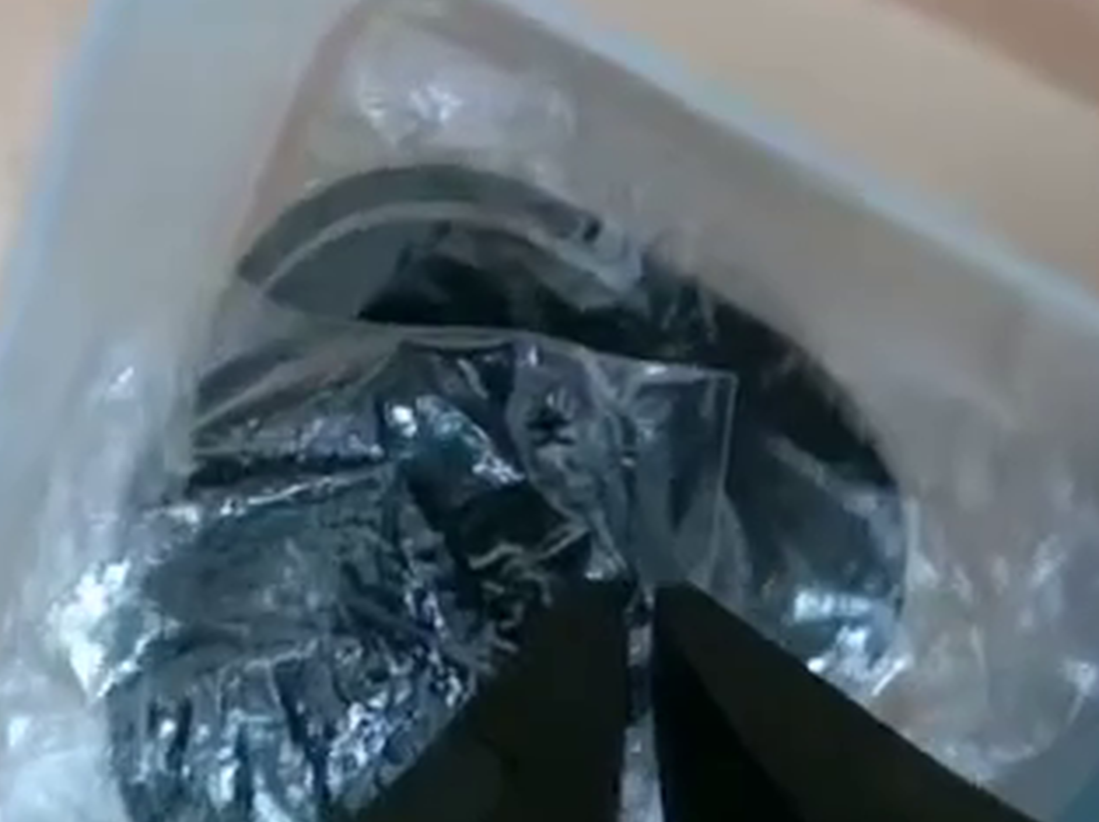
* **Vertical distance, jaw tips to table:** 0.07 m
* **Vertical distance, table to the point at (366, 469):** 0.05 m
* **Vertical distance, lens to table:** 0.16 m
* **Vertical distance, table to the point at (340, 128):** 0.00 m
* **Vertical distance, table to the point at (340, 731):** 0.06 m
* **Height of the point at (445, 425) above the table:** 0.04 m
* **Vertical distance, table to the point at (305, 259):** 0.02 m
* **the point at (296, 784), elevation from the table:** 0.06 m
